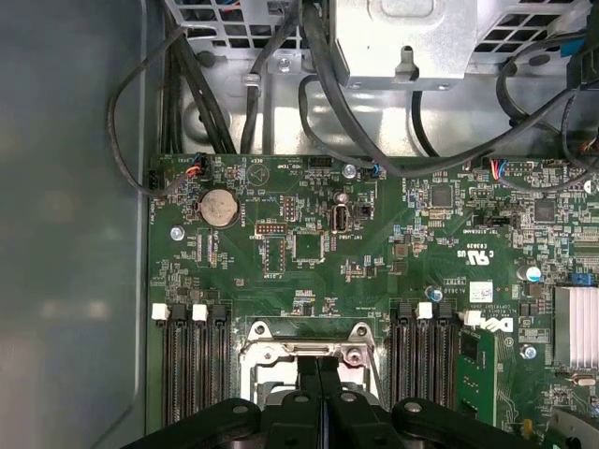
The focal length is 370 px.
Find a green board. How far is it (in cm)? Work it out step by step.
Location: (454, 233)
Edge pixels: (149, 280), (552, 306)
Apparent size = √((552 - 149)² + (306 - 280)²) = 404 px
Actual size ≈ 22.5 cm
Depth = focal length × actual size / apparent size = 370 × 22.5 / 404 = 20.6 cm
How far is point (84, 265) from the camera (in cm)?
15.0
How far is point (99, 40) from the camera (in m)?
0.16
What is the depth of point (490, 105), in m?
0.22
